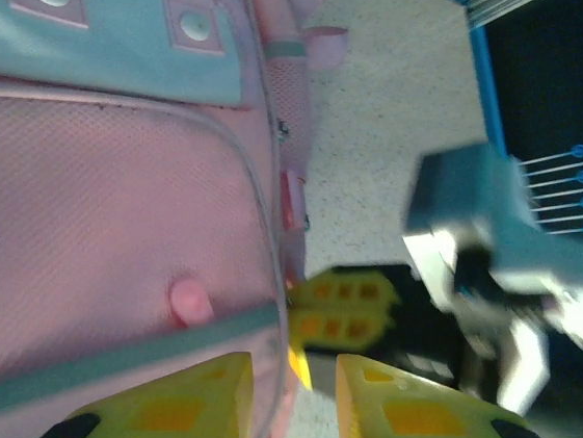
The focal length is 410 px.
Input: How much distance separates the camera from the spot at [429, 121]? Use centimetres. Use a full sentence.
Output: Along the camera's viewing axis, the spot at [429, 121] is 49.8 centimeters out.
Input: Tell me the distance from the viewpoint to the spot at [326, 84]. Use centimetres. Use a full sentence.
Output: The distance between the lens and the spot at [326, 84] is 39.0 centimeters.
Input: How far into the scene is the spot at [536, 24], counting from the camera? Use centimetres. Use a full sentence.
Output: The depth at the spot at [536, 24] is 60.2 centimeters.
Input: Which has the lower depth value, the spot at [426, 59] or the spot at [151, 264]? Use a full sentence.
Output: Between the spot at [426, 59] and the spot at [151, 264], the lens is nearest to the spot at [151, 264].
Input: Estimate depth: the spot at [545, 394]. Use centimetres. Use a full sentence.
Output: The spot at [545, 394] lies at roughly 14.1 centimeters from the camera.
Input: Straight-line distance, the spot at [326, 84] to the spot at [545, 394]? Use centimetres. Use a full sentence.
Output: Taking depth into account, the spot at [326, 84] and the spot at [545, 394] are 31.9 centimeters apart.
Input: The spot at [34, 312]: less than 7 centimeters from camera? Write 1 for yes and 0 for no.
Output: 0
